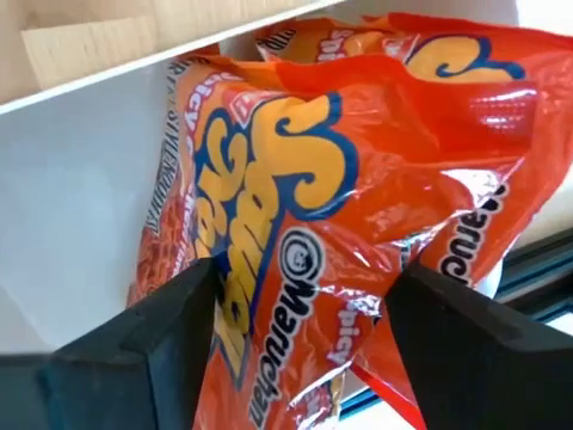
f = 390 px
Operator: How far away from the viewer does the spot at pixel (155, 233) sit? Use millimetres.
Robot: ~153 millimetres.
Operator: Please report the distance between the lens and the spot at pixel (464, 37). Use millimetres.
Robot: ~103 millimetres.
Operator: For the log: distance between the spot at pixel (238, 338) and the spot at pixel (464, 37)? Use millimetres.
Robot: ~97 millimetres.
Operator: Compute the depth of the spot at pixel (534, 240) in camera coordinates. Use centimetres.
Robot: ~30.6 centimetres.
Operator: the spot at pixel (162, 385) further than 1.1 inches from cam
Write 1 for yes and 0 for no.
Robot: 1
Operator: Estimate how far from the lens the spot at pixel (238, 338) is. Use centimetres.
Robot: ~10.0 centimetres.
